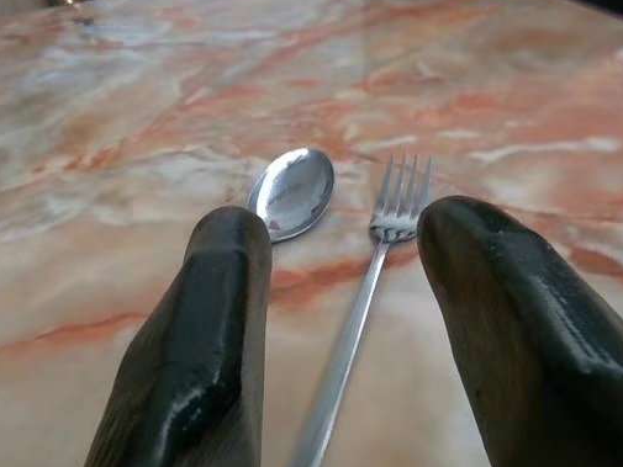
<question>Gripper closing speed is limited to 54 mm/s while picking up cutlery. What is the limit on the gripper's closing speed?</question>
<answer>The gripper's closing speed is limited to 54 mm/s.</answer>
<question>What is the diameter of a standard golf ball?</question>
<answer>About 43 mm</answer>
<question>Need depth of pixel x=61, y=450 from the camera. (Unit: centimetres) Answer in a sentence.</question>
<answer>The camera depth at pixel x=61, y=450 is 15.9 cm.</answer>
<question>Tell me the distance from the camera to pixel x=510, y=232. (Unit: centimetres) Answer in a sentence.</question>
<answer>Pixel x=510, y=232 lies at roughly 7.8 cm from the camera.</answer>
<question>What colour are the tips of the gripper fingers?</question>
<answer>The tips of the gripper fingers are black.</answer>
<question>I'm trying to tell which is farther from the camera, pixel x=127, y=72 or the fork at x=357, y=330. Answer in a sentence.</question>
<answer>Comparing the fork at x=357, y=330 and pixel x=127, y=72, the more distant object is pixel x=127, y=72.</answer>
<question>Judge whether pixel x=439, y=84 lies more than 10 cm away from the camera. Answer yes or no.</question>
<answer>yes</answer>
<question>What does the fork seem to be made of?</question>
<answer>The fork seems to be made of metal.</answer>
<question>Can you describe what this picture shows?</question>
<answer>A spoon and a fork lie on a patterned surface, with two gripper fingers reaching in from the bottom of the view.</answer>
